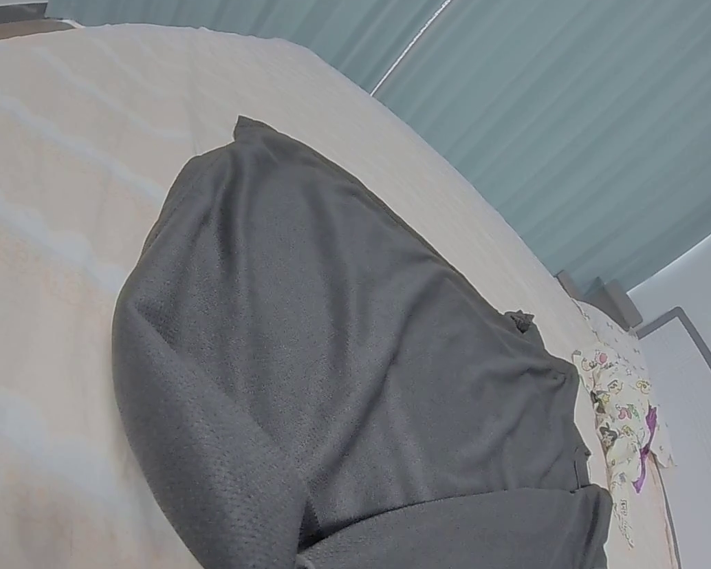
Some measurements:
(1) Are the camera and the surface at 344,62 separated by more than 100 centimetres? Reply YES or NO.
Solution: YES.
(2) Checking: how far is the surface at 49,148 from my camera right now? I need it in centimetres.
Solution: 16 centimetres.
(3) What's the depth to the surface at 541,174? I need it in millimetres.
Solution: Maybe 1675 millimetres.
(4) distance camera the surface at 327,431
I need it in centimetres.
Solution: It's 17 centimetres away.
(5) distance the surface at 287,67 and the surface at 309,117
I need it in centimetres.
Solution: Looks like 30 centimetres.
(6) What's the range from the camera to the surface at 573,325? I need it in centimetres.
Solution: Somewhere near 114 centimetres.
